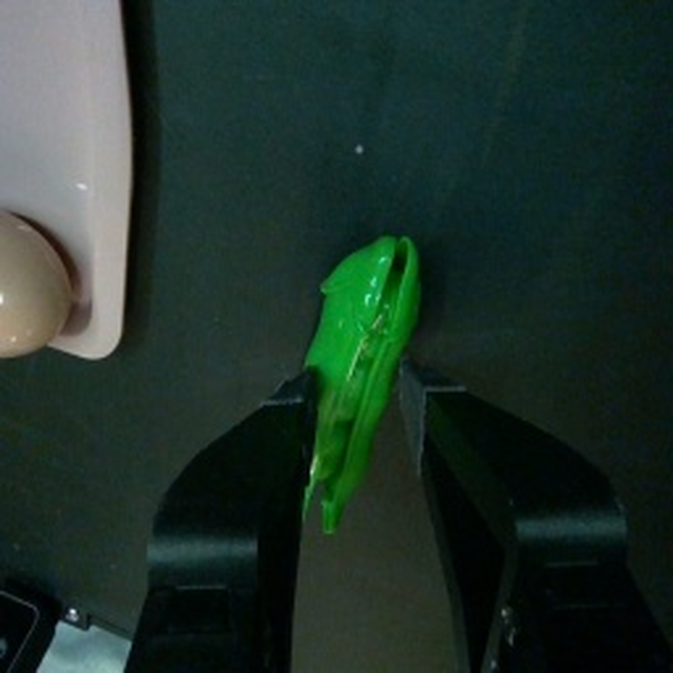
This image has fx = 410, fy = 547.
the pink plate at (61,161) depth estimate: 16.4 cm
camera range to the pea at (358,371): 14.0 cm
the surface at (143,503) depth (from camera): 23.7 cm
depth to the surface at (266,308): 17.7 cm
the surface at (587,109) z distance from camera: 12.9 cm
closer: the surface at (566,227) or the surface at (490,416): The surface at (490,416)
